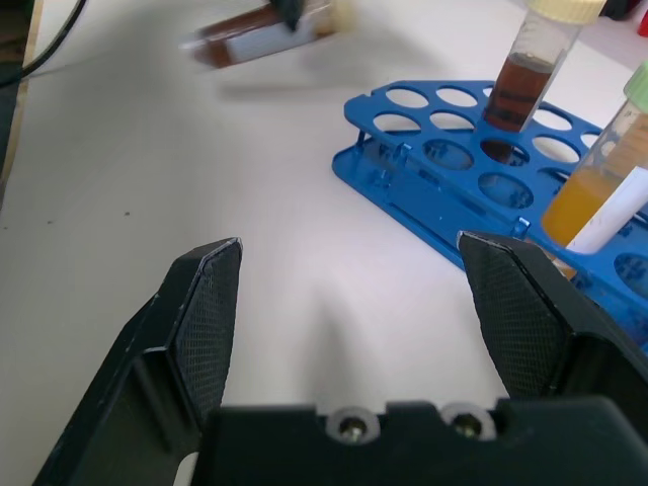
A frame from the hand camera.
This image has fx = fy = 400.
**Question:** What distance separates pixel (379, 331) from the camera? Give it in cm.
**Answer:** Depth: 17.9 cm.

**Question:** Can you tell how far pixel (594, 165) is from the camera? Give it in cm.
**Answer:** Roughly 15.4 cm from the viewpoint.

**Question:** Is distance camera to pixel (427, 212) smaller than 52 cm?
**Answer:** yes

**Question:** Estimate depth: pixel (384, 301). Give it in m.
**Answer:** Close to 0.190 m.

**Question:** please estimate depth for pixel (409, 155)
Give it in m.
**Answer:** 0.203 m or so.

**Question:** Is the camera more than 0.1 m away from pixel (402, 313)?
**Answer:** yes

